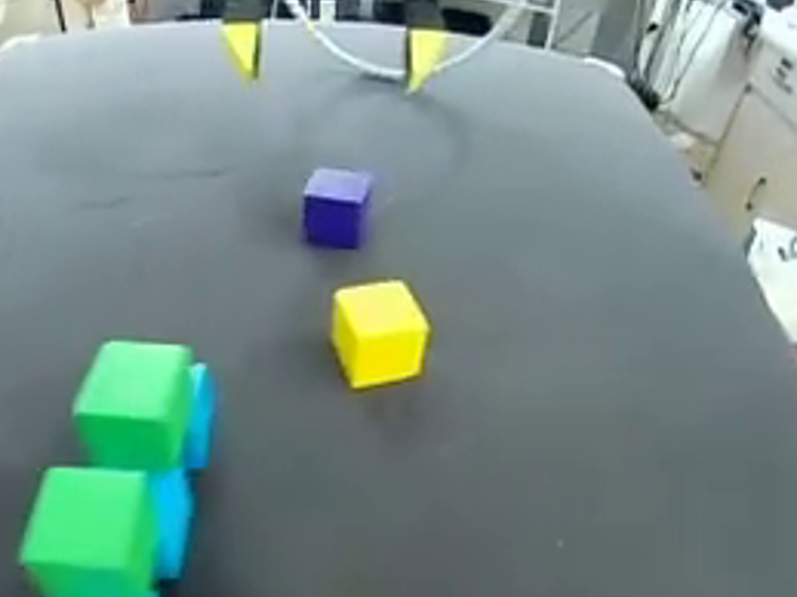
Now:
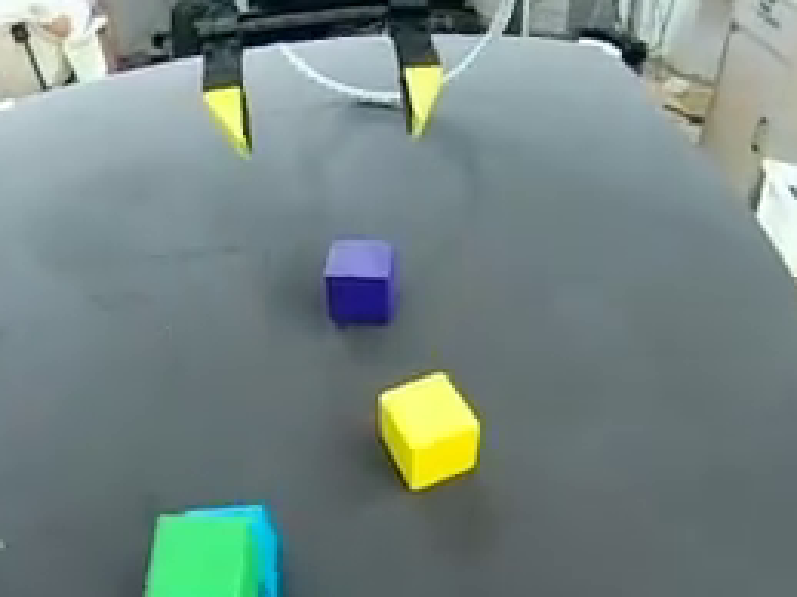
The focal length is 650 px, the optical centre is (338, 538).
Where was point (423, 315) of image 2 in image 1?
[391, 247]
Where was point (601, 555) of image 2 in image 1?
[537, 474]
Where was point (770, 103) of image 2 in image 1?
[772, 165]
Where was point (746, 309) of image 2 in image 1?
[709, 295]
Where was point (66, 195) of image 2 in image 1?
[72, 115]
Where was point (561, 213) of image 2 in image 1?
[540, 188]
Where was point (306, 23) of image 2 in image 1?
out of view
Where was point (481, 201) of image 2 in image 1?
[465, 167]
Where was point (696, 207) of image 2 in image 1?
[674, 206]
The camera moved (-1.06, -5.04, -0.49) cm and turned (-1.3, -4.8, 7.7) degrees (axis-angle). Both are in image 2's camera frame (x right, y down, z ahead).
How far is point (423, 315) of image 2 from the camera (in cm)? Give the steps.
In image 1: (391, 247)
Lens distortion: too large to triangulate
Estimated depth ≈ 31.7 cm
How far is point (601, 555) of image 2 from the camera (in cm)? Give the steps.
In image 1: (537, 474)
Lens distortion: too large to triangulate
Estimated depth ≈ 25.1 cm
